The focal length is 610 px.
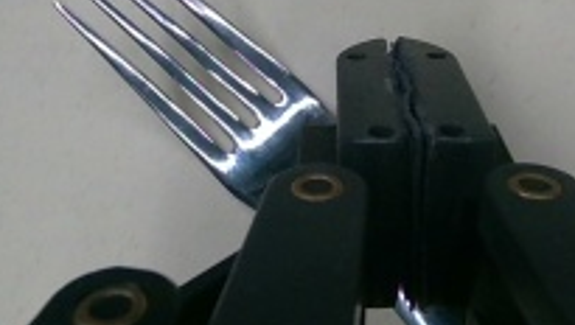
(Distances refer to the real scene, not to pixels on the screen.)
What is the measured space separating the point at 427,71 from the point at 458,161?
1.8 cm

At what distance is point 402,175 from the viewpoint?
0.265 ft

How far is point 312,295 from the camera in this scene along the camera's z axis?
0.060m

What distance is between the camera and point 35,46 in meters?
0.141

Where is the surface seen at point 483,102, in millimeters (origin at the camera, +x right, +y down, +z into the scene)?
(34, -11, 103)

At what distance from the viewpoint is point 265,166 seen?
0.102m

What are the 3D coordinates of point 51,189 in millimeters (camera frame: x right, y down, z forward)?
(-48, 5, 131)

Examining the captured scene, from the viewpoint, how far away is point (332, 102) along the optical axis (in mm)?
101

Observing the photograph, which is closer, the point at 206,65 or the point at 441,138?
the point at 441,138

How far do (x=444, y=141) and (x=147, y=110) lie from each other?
2.78 inches

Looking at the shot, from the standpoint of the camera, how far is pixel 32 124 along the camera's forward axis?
0.137 metres

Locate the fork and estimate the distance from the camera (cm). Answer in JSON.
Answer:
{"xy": [203, 82], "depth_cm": 12.3}

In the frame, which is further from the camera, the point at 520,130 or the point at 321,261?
the point at 520,130

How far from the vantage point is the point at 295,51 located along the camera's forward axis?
0.115 m

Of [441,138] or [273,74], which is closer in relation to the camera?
[441,138]

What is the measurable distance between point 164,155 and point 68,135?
24 mm

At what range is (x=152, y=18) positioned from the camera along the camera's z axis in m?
0.131

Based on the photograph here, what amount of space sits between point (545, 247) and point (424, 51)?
4.3cm
